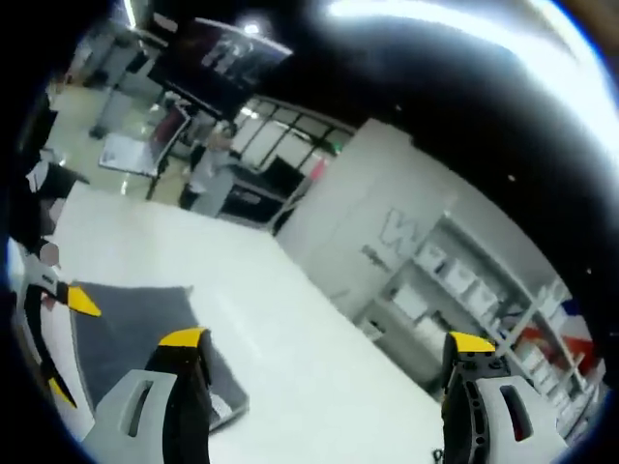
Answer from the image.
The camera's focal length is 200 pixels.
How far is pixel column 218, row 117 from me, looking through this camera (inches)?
21.6 in
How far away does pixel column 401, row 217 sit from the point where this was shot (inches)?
101.3 in
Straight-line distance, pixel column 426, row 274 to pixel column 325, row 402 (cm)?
232.2 cm
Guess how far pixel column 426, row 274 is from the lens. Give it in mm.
2365 mm
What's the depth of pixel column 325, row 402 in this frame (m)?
0.447 m
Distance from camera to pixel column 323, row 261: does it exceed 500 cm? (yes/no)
No
